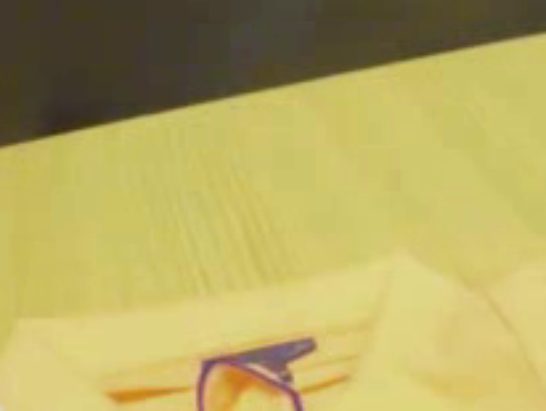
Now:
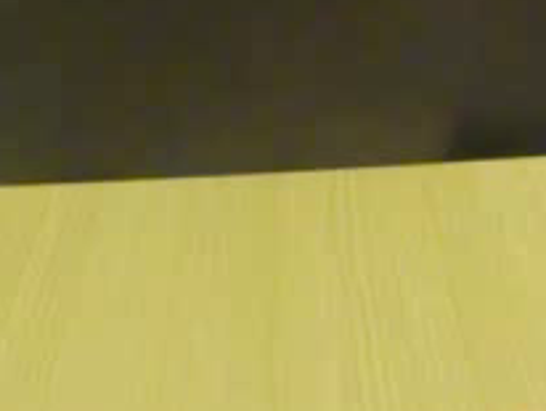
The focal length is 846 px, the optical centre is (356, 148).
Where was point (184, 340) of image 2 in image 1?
out of view
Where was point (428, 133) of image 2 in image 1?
[17, 118]
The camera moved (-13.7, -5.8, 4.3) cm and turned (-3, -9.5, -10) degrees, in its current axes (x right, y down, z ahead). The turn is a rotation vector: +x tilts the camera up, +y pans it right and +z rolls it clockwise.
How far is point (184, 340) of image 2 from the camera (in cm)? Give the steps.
In image 1: out of view, so can't triangulate
Depth by eye ~ 31.6 cm
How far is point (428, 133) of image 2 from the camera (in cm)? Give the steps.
In image 1: (17, 118)
Lens distortion: too large to triangulate
Depth by eye ~ 41.0 cm
